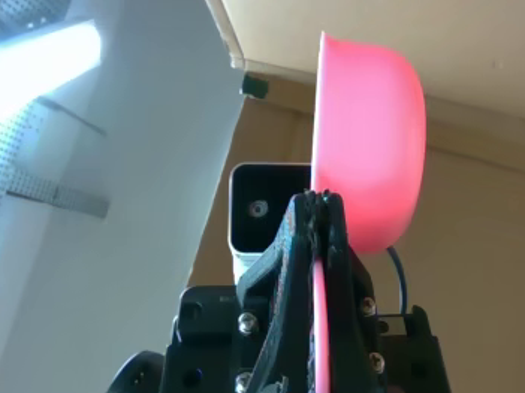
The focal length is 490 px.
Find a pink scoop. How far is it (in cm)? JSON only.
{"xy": [371, 108], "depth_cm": 13.8}
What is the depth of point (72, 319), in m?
2.325
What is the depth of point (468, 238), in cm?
97.5
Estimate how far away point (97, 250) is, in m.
2.362
